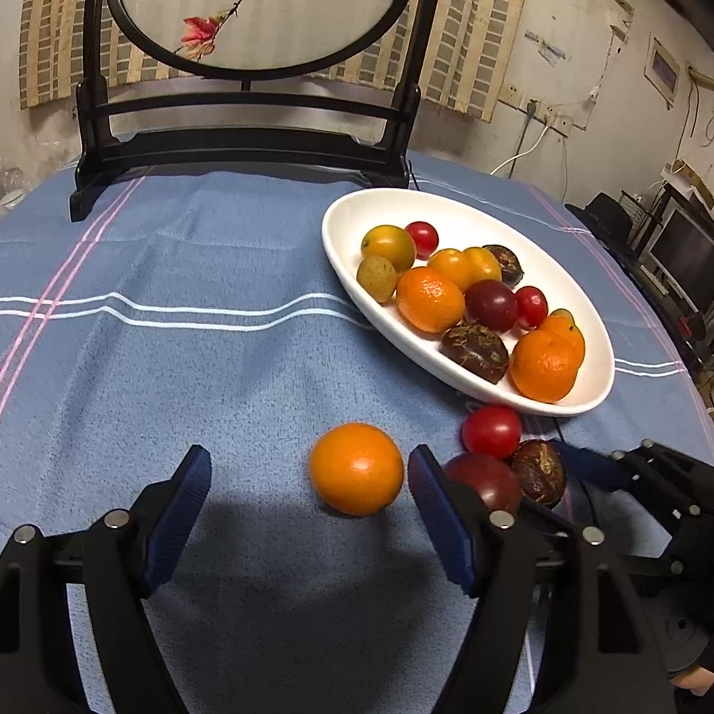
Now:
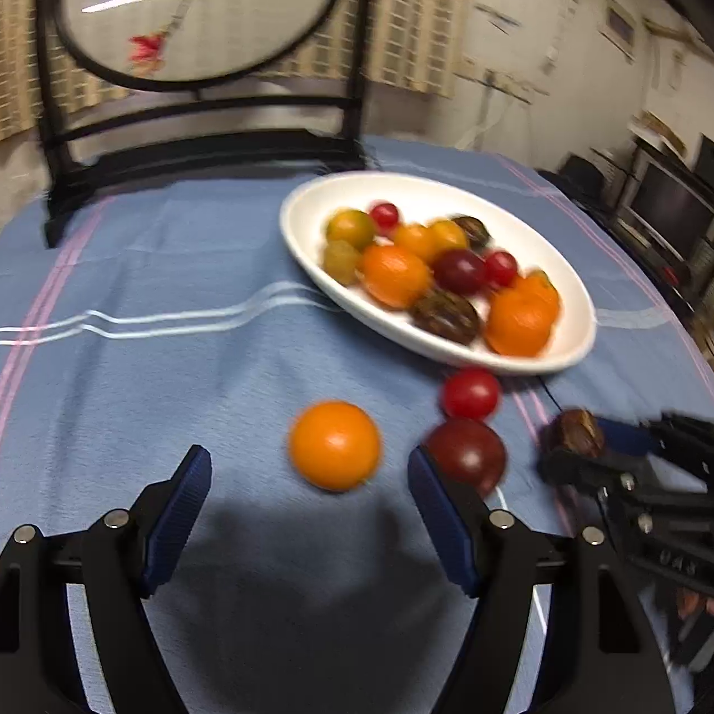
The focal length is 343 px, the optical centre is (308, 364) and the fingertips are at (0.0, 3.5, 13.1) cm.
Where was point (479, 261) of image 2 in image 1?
[511, 295]
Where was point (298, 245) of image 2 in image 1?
[336, 254]
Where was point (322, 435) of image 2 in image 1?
[346, 458]
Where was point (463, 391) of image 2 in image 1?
[485, 426]
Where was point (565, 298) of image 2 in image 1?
[588, 342]
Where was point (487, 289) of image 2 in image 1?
[517, 325]
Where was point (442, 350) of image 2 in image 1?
[470, 383]
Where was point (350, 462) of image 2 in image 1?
[371, 489]
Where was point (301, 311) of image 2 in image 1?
[332, 324]
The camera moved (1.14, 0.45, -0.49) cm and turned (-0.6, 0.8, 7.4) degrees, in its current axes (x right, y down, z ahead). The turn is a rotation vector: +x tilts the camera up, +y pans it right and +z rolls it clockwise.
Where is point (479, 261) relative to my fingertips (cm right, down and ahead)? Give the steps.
Match in image 1: (511, 295)
Lens distortion: too large to triangulate
Depth ≈ 19.6 cm
Right of the camera ≈ 11.1 cm
Down from the camera ≈ -6.8 cm
From the fingertips = (right, down, depth) - fingertips = (11.1, -6.8, 19.6) - (0.0, 3.5, 13.1) = (11.1, -10.3, 6.5) cm
Is that point where the fingertips would close? no
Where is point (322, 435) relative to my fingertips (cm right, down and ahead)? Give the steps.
Match in image 1: (346, 458)
Lens distortion: small
Corrected for the turn = (346, 458) rotated by (0.6, -0.8, -7.4) degrees = (353, 449)
Shift in x = 353 - 322 = 31 px
Pixels from centre = 353 - 308 = 45 px
Depth = (focal length · move right - pixels from centre · move ahead) / shift = (343 · 1.14 - 45 · (-0.49)) / 31 = (391.02 - (-22.05)) / 31 = 413.07 / 31 = 13.3 cm
Right of the camera = (x - centre x) · depth / focal length = (322 - 308) · 13.3 / 343 = 0.5 cm
Down from the camera = (y - centre y) · depth / focal length = (435 - 364) · 13.3 / 343 = 2.8 cm
From the fingertips = (right, down, depth) - fingertips = (0.5, 2.8, 13.3) - (0.0, 3.5, 13.1) = (0.5, -0.7, 0.2) cm
Is that point where the fingertips would close? yes
